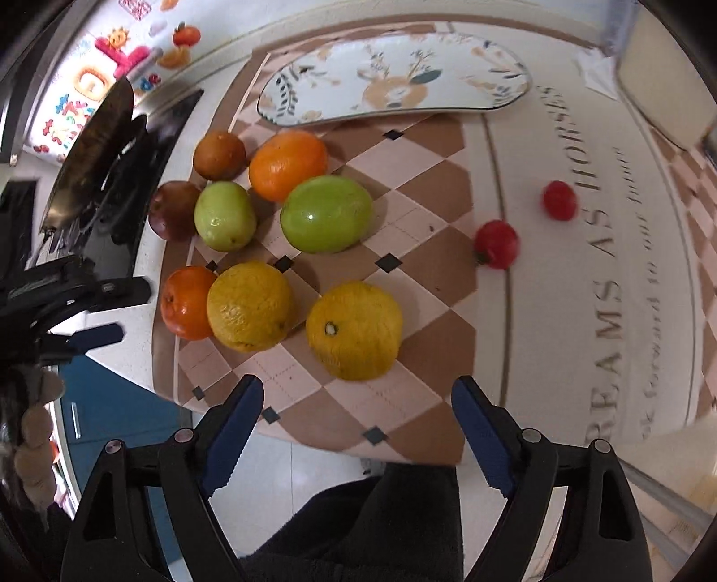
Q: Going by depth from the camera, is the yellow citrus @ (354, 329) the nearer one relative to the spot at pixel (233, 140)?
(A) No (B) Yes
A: B
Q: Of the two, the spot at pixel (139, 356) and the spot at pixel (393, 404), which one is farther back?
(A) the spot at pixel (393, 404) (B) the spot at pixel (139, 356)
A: B
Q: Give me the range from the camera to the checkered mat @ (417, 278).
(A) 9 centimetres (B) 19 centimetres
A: B
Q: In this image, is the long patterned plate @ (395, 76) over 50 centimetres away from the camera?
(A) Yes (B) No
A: B
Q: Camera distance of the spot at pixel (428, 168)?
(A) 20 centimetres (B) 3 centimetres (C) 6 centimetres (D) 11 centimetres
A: A
